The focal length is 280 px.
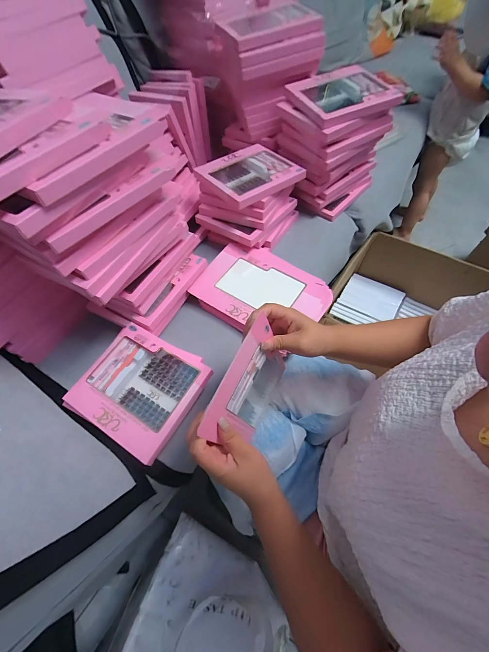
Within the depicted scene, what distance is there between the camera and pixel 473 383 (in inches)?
8.42

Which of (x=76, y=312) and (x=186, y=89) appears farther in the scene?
(x=186, y=89)

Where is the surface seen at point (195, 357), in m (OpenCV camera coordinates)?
(-0.086, 0.056, 0.489)

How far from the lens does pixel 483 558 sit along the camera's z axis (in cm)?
16.0

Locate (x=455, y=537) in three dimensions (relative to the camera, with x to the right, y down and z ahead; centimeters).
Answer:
(13.3, 13.4, 17.6)

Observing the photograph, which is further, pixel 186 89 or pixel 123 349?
pixel 186 89

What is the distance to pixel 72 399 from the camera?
17.15 inches

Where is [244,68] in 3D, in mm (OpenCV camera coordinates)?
(0, -522, 565)

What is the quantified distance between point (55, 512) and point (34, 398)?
212 millimetres

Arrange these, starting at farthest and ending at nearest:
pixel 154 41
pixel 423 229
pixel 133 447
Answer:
pixel 423 229 > pixel 154 41 > pixel 133 447

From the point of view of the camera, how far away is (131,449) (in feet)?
1.287

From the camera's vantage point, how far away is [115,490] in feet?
1.209

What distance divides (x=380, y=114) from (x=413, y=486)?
664 mm

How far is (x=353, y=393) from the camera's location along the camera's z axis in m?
0.509

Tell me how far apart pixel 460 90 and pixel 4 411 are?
135.5 centimetres

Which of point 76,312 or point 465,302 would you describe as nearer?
point 465,302

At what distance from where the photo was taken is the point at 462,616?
0.156 metres

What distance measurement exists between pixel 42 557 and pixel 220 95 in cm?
97.0

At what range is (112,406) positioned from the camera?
0.423m

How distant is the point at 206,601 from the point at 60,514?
44.3 centimetres

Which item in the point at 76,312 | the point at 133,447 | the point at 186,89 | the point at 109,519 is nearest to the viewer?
the point at 109,519

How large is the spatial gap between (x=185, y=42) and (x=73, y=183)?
72.6 centimetres

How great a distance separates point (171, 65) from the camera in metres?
0.789
